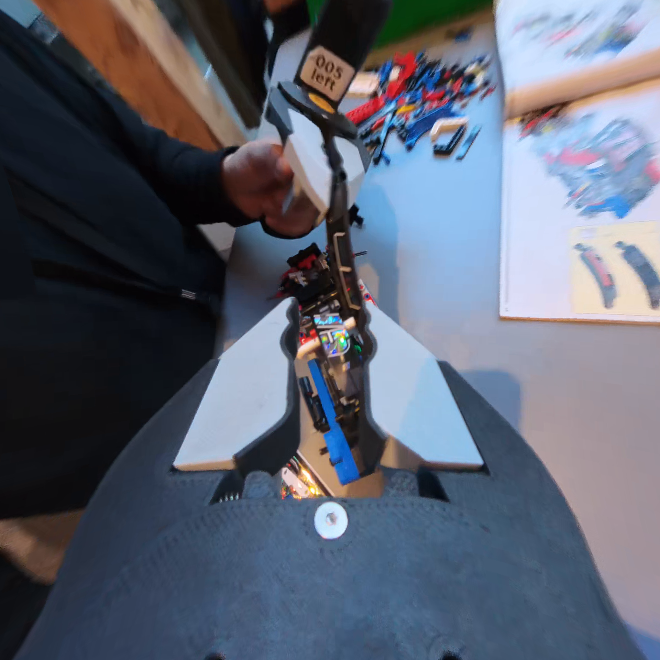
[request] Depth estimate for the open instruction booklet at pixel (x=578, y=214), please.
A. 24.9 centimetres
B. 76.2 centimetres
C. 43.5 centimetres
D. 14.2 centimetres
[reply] A.
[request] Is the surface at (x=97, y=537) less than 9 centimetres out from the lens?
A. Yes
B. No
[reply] A.
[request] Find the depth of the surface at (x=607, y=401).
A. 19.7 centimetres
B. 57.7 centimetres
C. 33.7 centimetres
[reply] A.
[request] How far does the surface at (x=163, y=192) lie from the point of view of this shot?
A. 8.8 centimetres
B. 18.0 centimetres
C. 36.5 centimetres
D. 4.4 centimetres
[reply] C.
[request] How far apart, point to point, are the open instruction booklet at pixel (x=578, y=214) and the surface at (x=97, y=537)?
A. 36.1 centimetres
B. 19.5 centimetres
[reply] A.
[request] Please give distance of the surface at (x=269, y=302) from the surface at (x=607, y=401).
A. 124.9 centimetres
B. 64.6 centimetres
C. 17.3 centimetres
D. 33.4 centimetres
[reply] D.
